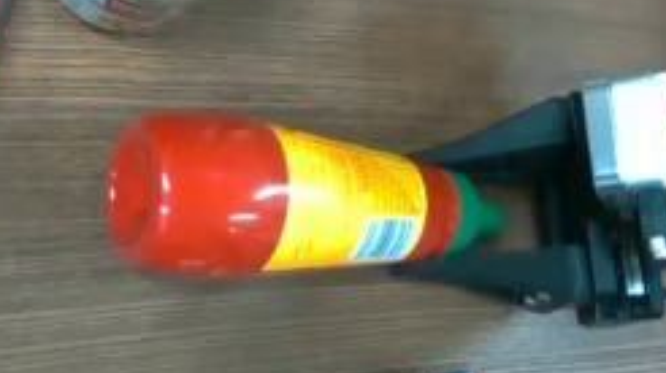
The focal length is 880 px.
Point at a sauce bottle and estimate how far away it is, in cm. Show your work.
Location: (242, 198)
Endpoints: (305, 133), (305, 266)
Span in pixels = 266 - 133 = 133 px
Real span ≈ 5.0 cm
Depth = focal length · real span / span in pixels = 880 · 5.0 / 133 = 33.1 cm
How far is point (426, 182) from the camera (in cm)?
35.9
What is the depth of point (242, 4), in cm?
38.4
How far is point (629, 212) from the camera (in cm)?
34.4
